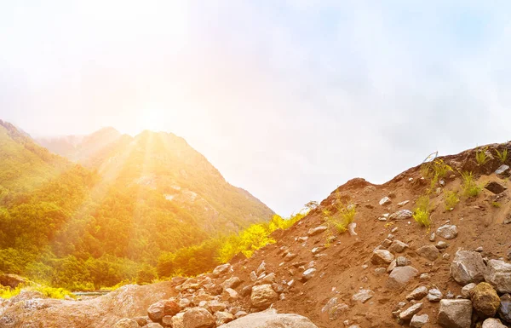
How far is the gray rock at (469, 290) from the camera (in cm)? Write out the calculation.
Endpoints: (471, 282), (464, 298)
Real size ≈ 25.3 cm
Size in the image = √((471 − 464)² + (298 − 282)²) = 17 px
Focal length ≈ 280 px
Distance = focal length × real size ÷ size in the image = 280 × 25.3 ÷ 17 = 416.7 cm
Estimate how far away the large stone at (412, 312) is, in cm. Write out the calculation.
Endpoints: (398, 318), (423, 304)
Real size ≈ 44.0 cm
Size in the image = √((423 − 398)² + (318 − 304)²) = 29 px
Distance = focal length × real size ÷ size in the image = 280 × 44.0 ÷ 29 = 424.8 cm
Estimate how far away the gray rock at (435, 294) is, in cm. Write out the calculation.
Endpoints: (426, 295), (442, 295)
Real size ≈ 25.6 cm
Size in the image = 442 − 426 = 16 px
Distance = focal length × real size ÷ size in the image = 280 × 25.6 ÷ 16 = 448.0 cm
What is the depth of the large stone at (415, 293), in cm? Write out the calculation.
Endpoints: (408, 300), (426, 287)
Real size ≈ 37.4 cm
Size in the image = √((426 − 408)² + (300 − 287)²) = 22 px
Distance = focal length × real size ÷ size in the image = 280 × 37.4 ÷ 22 = 476.0 cm
